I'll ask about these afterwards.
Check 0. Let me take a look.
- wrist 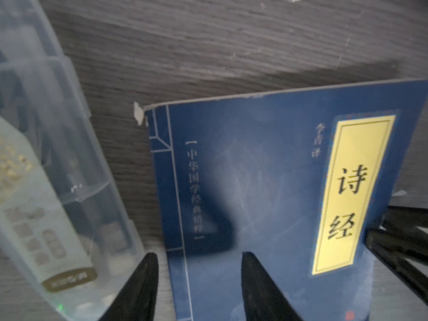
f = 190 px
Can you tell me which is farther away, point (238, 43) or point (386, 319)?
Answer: Point (386, 319).
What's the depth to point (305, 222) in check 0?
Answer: ~0.114 m.
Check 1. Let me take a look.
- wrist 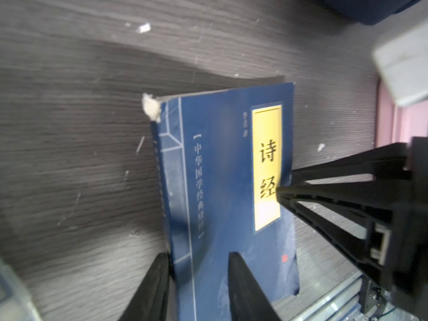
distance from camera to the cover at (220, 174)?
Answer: ~0.119 m.
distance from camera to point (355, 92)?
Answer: ~0.222 m.
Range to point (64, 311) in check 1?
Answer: ~0.099 m.
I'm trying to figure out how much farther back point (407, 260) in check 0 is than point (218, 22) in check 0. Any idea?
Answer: ~0.035 m.
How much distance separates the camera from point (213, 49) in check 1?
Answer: ~0.117 m.
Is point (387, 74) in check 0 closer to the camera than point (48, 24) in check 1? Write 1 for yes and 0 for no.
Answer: 0
